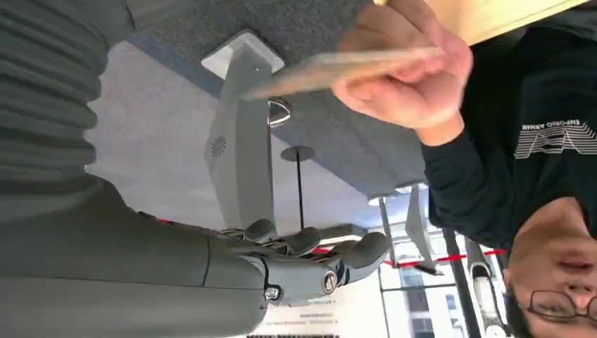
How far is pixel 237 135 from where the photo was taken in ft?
4.10

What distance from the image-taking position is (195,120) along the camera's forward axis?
215.3cm

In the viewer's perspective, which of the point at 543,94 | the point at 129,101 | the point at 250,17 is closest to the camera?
the point at 543,94

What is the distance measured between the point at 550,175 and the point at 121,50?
1772 mm

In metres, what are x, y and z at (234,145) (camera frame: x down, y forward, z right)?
(-0.103, 1.219, -0.257)

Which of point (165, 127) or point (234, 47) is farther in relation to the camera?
point (165, 127)

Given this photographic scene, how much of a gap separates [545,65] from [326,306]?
417.8 cm

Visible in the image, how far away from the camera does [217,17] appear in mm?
1298

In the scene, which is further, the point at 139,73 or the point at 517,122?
the point at 139,73

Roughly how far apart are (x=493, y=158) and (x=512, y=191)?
0.08 metres

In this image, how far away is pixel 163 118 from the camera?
211.8 cm

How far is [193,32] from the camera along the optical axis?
1371 millimetres

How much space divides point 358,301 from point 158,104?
3.59 metres

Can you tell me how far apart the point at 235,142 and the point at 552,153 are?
0.99 m

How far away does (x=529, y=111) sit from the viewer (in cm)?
64.6

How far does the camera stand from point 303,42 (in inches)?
56.87

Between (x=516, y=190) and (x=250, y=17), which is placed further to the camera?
(x=250, y=17)

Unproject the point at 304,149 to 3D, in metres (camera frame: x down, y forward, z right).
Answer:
(-0.177, 2.512, 0.045)

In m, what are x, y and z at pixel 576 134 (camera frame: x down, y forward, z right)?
(-0.076, 0.627, 0.576)

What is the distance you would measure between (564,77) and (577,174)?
0.680 ft

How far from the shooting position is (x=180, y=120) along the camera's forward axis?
2156 mm

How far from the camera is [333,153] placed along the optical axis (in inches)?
102.33

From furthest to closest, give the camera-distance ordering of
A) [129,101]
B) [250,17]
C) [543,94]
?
[129,101] → [250,17] → [543,94]
